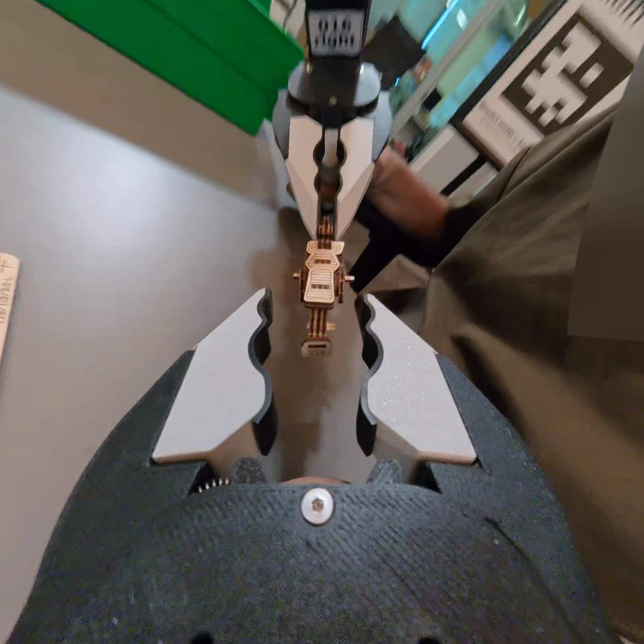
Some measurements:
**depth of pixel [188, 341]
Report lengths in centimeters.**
15.2

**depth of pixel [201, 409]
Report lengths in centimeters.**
7.3

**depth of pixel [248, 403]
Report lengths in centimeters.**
7.5

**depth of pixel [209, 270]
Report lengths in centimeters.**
18.8

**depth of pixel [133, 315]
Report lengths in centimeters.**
14.1

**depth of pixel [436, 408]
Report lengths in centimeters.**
7.3

